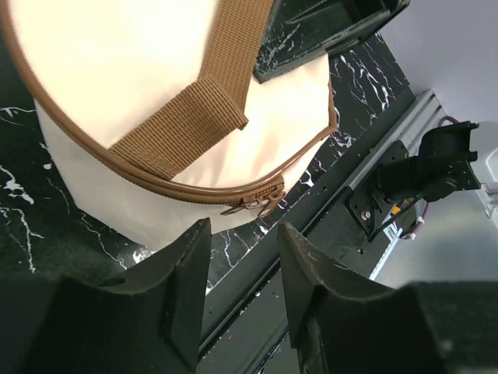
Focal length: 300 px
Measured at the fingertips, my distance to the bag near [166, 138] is fifty-eight millimetres.
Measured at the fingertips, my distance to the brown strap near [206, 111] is fifty-nine millimetres.
